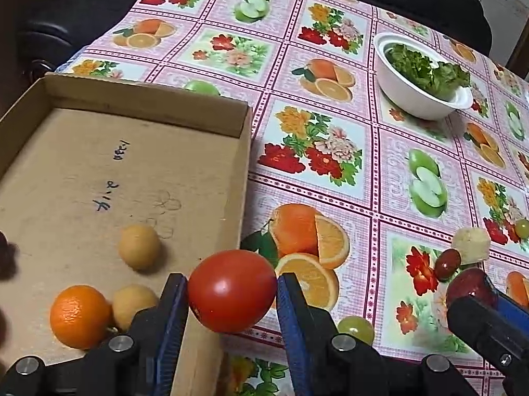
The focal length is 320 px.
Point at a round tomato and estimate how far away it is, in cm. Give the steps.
Pixel: (230, 290)
Opposite edges: (200, 321), (264, 257)
Size in the image = √((264 − 200)² + (321 − 257)²) = 91 px
Actual size ≈ 3.3 cm
Depth = focal length × actual size ÷ size in the image = 320 × 3.3 ÷ 91 = 11.6 cm
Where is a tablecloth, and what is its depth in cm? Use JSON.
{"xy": [403, 149], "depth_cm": 30.0}
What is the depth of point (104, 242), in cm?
20.1
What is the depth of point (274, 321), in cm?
18.9
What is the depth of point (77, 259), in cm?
19.1
